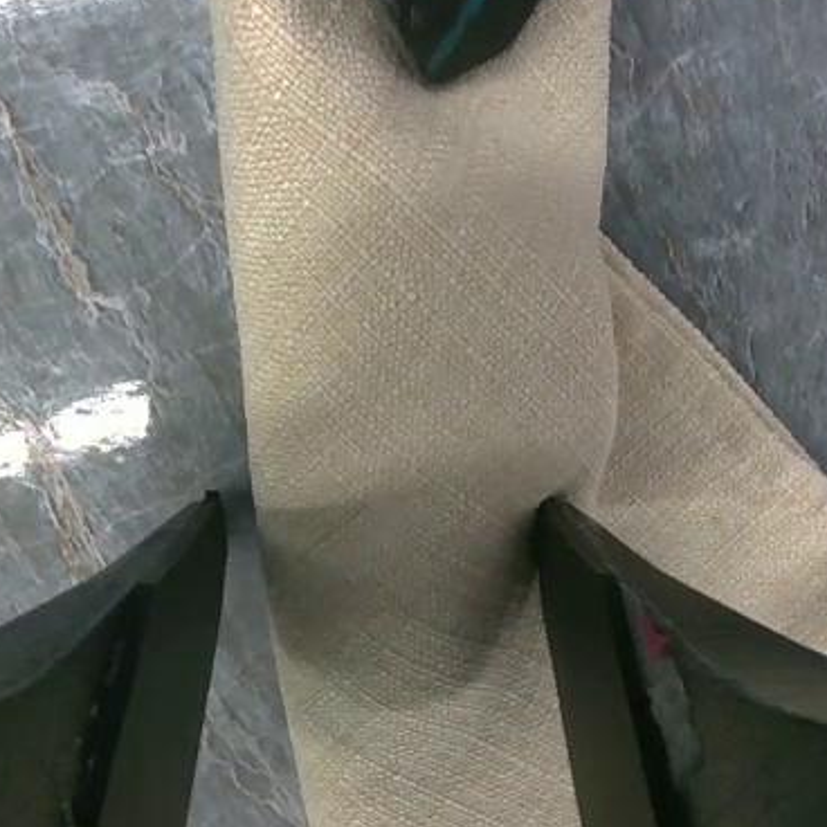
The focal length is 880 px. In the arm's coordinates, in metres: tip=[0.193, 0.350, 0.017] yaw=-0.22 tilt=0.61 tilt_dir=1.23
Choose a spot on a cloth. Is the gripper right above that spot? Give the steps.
Cloth: at (457, 356)
Spot straight below the gripper: (380, 525)
Gap right in the picture ≈ 0.010 m
Gap up in the picture ≈ 0.032 m
Picture right, in the arm's axes = (cos(yaw), sin(yaw)) = (cos(-0.22), sin(-0.22)) = (0.976, -0.218)
Picture up, in the arm's axes = (-sin(yaw), cos(yaw)) = (0.218, 0.976)
Move = gap right · picture right + gap up · picture up = 0.010 · (0.976, -0.218) + 0.032 · (0.218, 0.976) = (0.017, 0.029) m
Goal = tip + move = (0.193, 0.350) + (0.017, 0.029) = (0.210, 0.379) m
Distance to move = √(0.017² + 0.029²) = 0.034 m
Lined up (within 0.02 m)? 0.034 ≥ 0.02, so no
